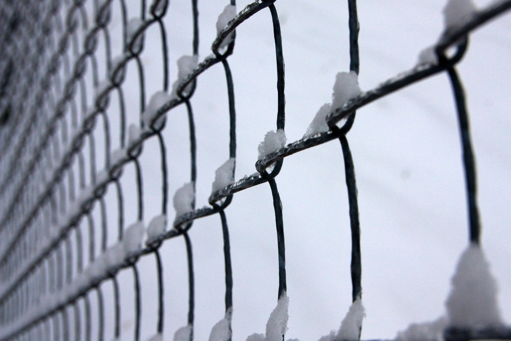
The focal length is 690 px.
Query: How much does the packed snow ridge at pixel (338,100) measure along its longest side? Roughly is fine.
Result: 3cm
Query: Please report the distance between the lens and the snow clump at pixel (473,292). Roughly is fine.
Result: 20cm
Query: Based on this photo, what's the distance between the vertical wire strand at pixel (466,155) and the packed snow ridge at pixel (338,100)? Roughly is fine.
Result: 7cm
